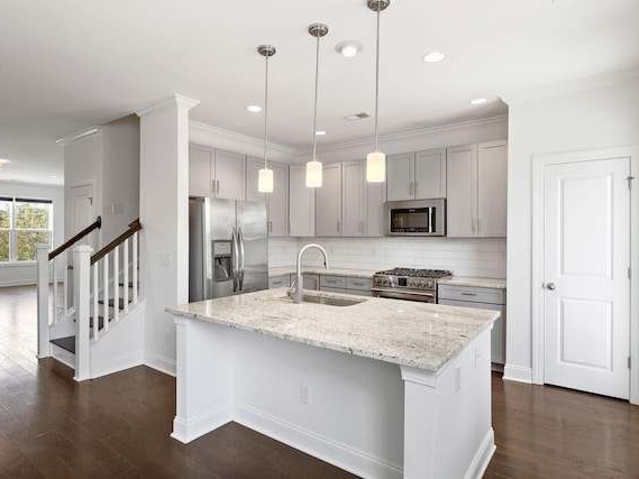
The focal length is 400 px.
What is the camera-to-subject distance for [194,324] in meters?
2.60

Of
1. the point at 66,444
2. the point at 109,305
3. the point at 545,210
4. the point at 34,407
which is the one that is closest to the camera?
the point at 66,444

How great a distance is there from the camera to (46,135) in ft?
16.9

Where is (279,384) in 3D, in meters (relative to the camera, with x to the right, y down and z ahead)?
(-0.27, 0.95, 2.60)

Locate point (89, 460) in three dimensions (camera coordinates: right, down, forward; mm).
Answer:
(-1397, 1341, 2368)

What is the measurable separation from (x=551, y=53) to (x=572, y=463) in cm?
274

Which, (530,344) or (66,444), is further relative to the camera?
(530,344)

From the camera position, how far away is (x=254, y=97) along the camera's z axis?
12.4ft

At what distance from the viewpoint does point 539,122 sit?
3.64 metres

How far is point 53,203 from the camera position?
34.6 feet

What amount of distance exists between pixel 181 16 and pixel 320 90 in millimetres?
1502

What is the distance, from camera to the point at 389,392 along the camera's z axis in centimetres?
213

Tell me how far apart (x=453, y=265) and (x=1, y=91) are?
497cm

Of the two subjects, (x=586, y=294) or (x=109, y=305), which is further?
(x=109, y=305)

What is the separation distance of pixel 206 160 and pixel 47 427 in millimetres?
2965

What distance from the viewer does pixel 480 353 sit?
237cm

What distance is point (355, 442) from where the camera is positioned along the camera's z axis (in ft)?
7.47

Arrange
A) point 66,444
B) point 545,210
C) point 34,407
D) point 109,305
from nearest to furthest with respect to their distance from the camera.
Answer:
point 66,444 → point 34,407 → point 545,210 → point 109,305

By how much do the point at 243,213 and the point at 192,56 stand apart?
1795 millimetres

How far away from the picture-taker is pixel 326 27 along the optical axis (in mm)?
2520

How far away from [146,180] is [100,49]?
1579 mm

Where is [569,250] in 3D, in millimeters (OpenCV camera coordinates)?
(2177, 98, 3533)

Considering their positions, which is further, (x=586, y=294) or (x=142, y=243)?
(x=142, y=243)
